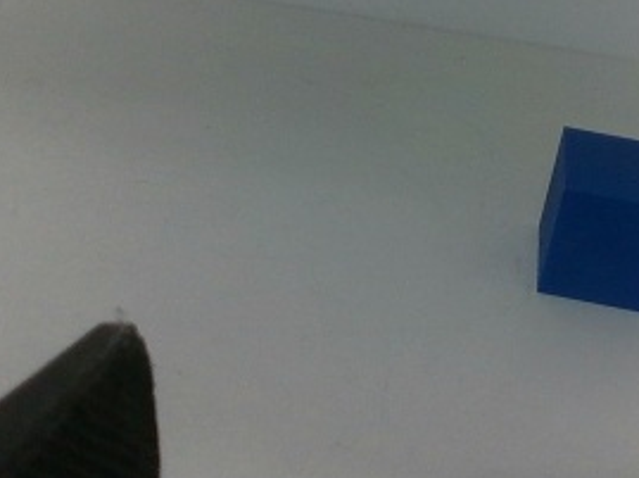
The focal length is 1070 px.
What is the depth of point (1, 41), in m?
0.532
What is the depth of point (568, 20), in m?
0.645
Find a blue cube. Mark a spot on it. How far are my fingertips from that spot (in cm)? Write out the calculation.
Where the fingertips would meet: pixel (487, 403), depth ≈ 11.9 cm
Blue cube: pixel (614, 224), depth ≈ 39.8 cm
Forward = object depth − fingertip depth = 39.8 − 11.9 = 27.9 cm
Right of the fingertips ≈ 6.2 cm
Down from the fingertips ≈ 0.8 cm
Distance = √(forward² + right² + down²) = √(27.9² + 6.2² + 0.8²) = 28.6 cm
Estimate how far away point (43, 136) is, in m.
0.467
